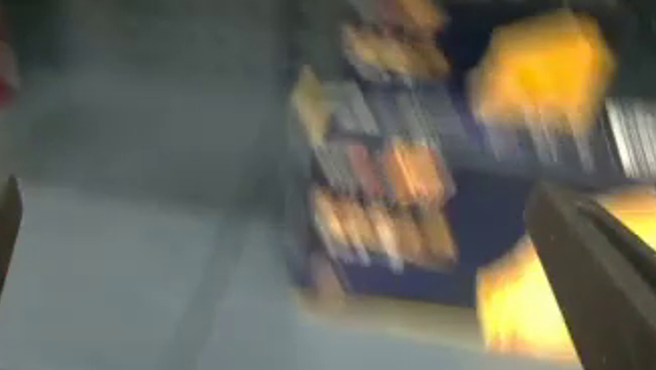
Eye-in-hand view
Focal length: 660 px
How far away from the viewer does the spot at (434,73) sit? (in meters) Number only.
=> 0.454
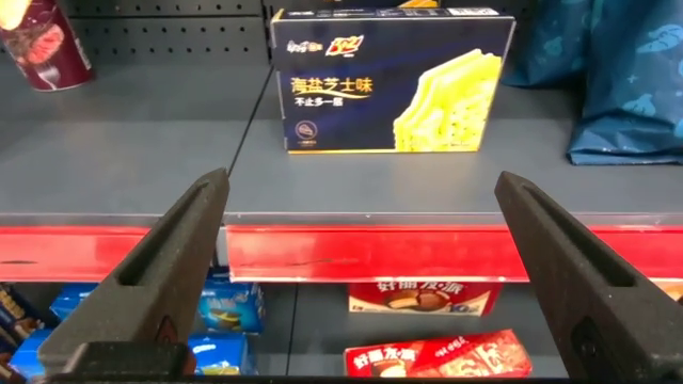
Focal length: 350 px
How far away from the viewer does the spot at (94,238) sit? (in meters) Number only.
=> 0.249
